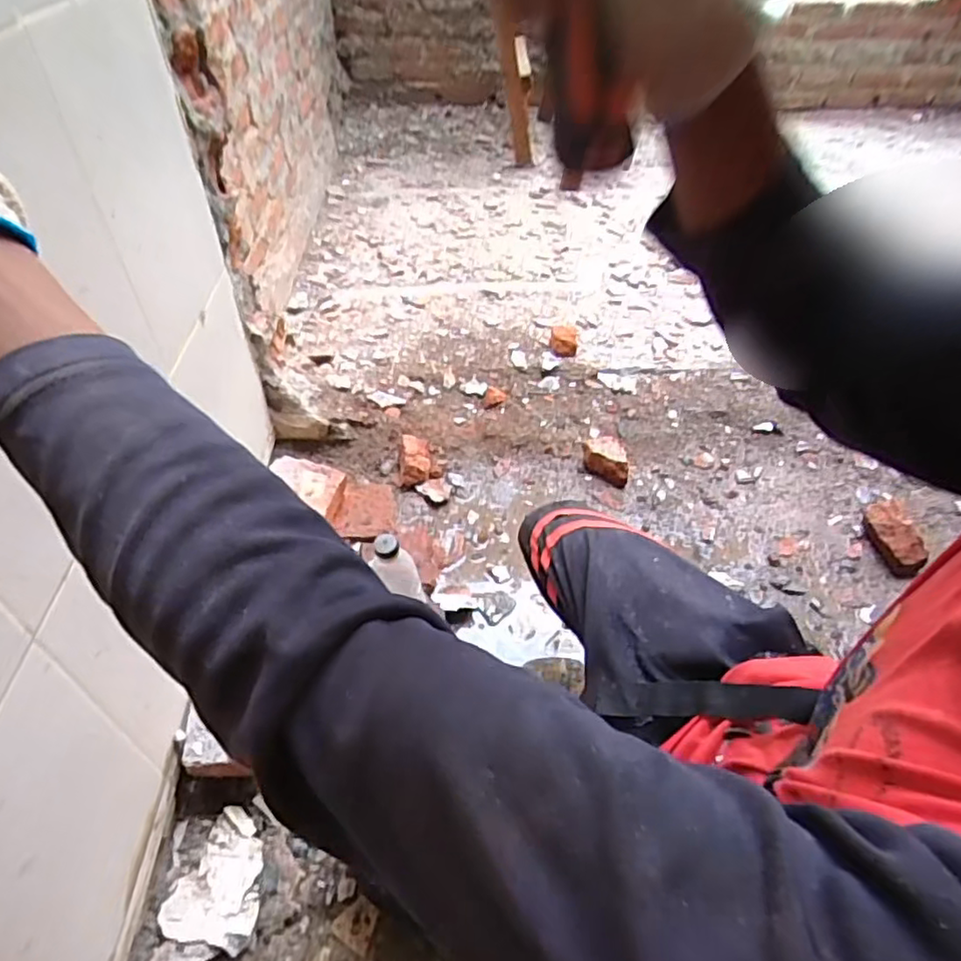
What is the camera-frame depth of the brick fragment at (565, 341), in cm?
132.9
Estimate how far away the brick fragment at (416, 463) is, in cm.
111.9
